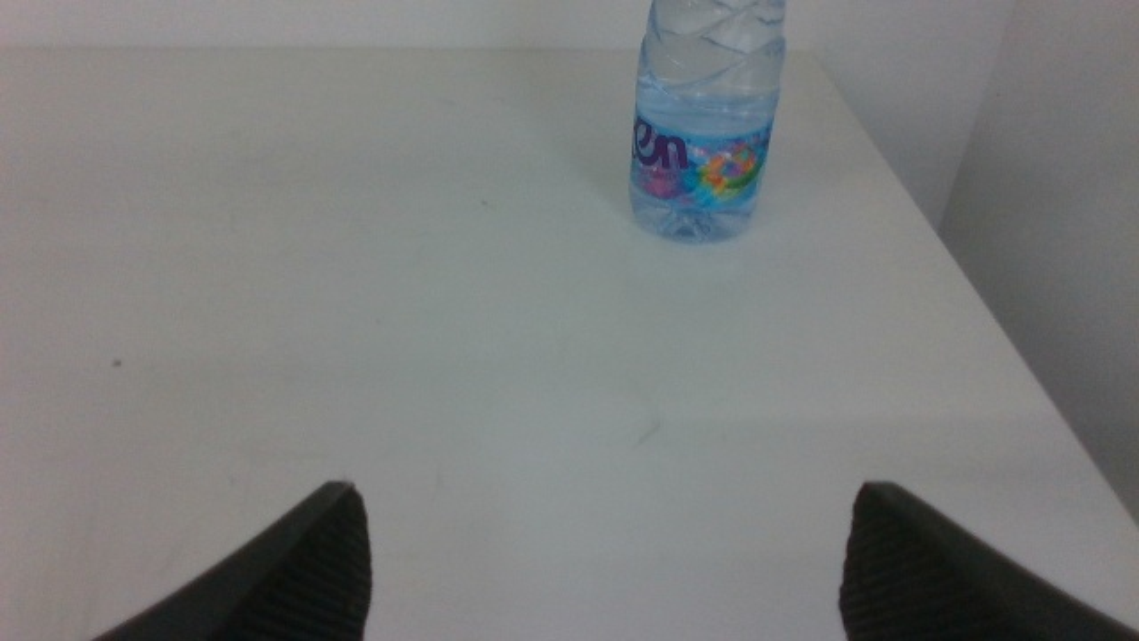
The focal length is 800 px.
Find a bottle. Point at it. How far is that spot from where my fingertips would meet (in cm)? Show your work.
Where the fingertips would meet: at (614, 534), depth ≈ 11.9 cm
Bottle: at (714, 45), depth ≈ 33.9 cm
Forward = object depth - fingertip depth = 33.9 - 11.9 = 22.0 cm
Right of the fingertips ≈ 5.4 cm
Down from the fingertips ≈ -14.7 cm
Straight-line distance = sqrt(forward^2 + right^2 + down^2) = sqrt(22.0^2 + 5.4^2 + (-14.7)^2) = 27.0 cm
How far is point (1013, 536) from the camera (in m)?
0.266
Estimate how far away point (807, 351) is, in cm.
33.9
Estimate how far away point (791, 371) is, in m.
0.329
